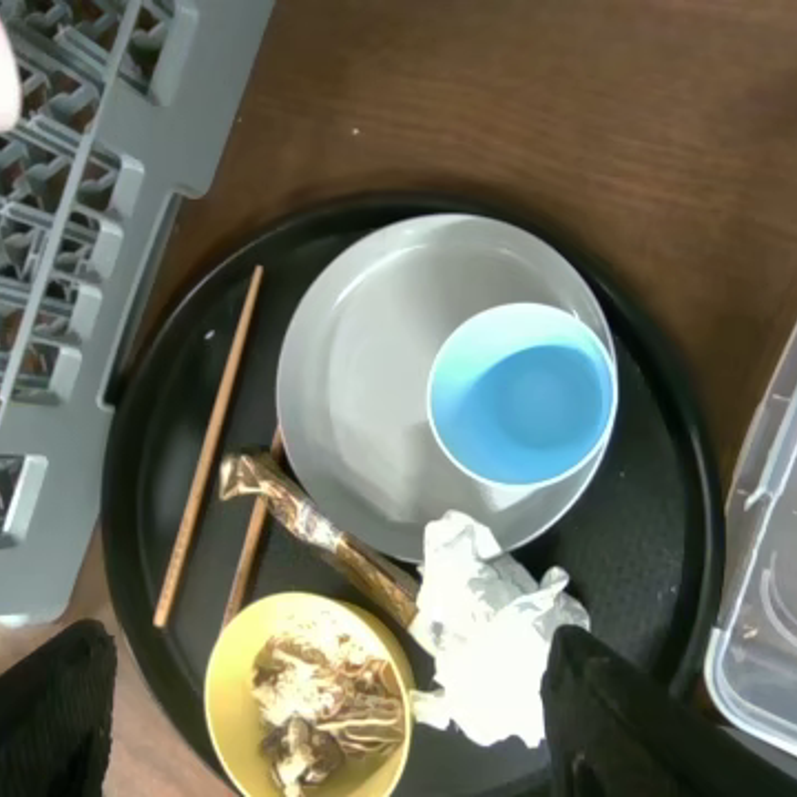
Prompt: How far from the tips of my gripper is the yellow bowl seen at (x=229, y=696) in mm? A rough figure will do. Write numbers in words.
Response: Three hundred forty-four millimetres.

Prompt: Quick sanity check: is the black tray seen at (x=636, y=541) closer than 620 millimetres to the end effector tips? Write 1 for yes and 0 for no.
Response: 1

